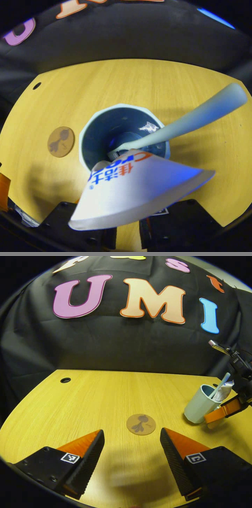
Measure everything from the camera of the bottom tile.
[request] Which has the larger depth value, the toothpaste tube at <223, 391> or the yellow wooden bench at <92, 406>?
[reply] The yellow wooden bench
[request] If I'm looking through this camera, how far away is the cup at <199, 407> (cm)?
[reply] 22.1 cm
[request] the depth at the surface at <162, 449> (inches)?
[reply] 7.8 in
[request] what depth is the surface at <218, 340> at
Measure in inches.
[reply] 19.6 in
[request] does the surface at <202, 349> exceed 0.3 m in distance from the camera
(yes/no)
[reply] Yes
